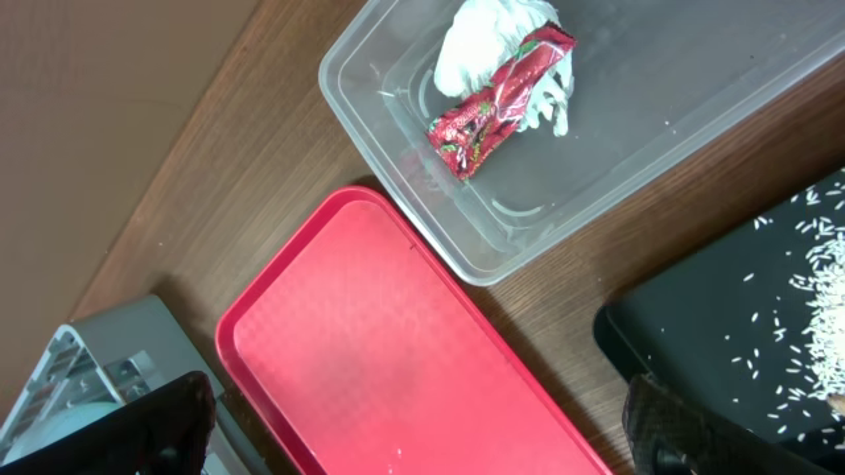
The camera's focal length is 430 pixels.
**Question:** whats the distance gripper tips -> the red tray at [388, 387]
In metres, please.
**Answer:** 0.36 m

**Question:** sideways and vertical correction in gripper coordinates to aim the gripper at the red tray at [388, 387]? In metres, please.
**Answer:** 0.03 m left, 0.25 m down

